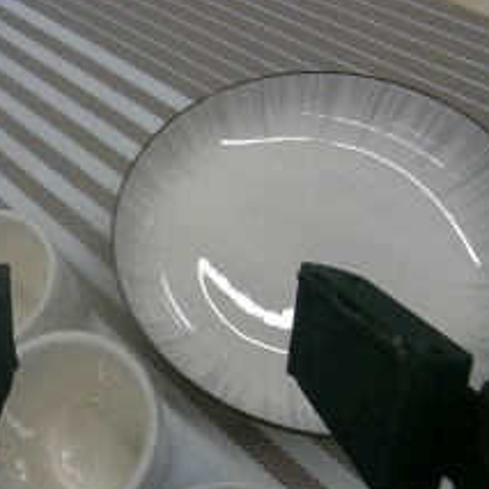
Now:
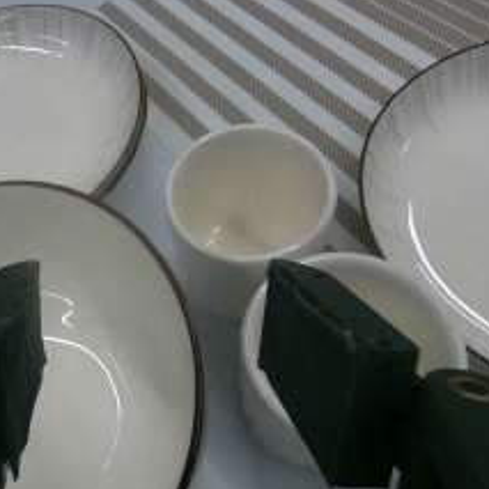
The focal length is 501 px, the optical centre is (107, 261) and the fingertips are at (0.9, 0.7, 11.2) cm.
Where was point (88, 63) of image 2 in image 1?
out of view
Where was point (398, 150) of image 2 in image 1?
[154, 198]
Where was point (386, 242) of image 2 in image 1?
[138, 291]
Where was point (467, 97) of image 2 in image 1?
[212, 142]
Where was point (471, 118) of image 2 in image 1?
[220, 158]
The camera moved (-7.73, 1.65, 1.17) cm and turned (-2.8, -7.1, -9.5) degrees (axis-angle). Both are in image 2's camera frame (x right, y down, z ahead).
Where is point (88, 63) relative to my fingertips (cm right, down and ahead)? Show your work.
Match in image 1: out of view, so can't triangulate
Depth ≈ 30.2 cm
Right of the camera ≈ -1.1 cm
Down from the camera ≈ -12.1 cm
From the fingertips = (right, down, depth) - fingertips = (-1.1, -12.1, 30.2) - (0.9, 0.7, 11.2) = (-2.0, -12.8, 19.0) cm
Between the fingers? no
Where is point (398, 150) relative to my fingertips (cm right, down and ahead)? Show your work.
Match in image 1: (154, 198)
Lens distortion: small
With the camera's turn undone = (154, 198) rotated by (2.8, 7.1, 9.5) degrees = (230, 186)
Parallax in x = 230 - 398 = -168 px
Pixels from centre = 230 - 107 = 123 px
Depth = (focal length × move right - pixels from centre × move ahead) / parallax = (501 × (-7.73) - 123 × 1.17) / (-168) = (-3872.73 - 143.91) / (-168) = -4016.64 / (-168) = 23.9 cm
Right of the camera ≈ 14.0 cm
Down from the camera ≈ -5.4 cm
From the fingertips = (right, down, depth) - fingertips = (14.0, -5.4, 23.9) - (0.9, 0.7, 11.2) = (13.1, -6.1, 12.7) cm
Between the fingers? no
